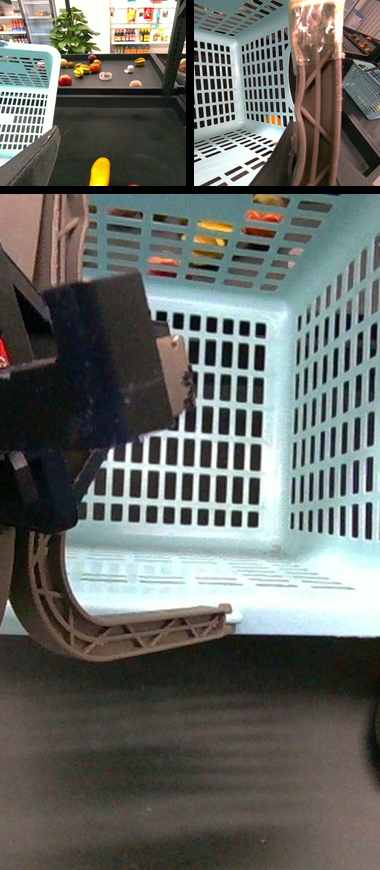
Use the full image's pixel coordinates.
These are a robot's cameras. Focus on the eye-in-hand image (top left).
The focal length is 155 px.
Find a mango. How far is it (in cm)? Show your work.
Location: (100, 172)
Endpoints: (90, 171), (110, 172)
Size in pixels = √((110 - 90)² + (172 - 171)²) = 20 px
Actual size ≈ 6.3 cm
Distance from the camera = focal length × actual size / size in pixels = 155 × 6.3 / 20 = 48.8 cm
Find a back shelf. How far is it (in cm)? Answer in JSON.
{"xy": [114, 83], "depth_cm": 109.5}
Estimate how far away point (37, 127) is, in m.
0.467
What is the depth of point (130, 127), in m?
0.717
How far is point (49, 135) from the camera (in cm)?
8.6
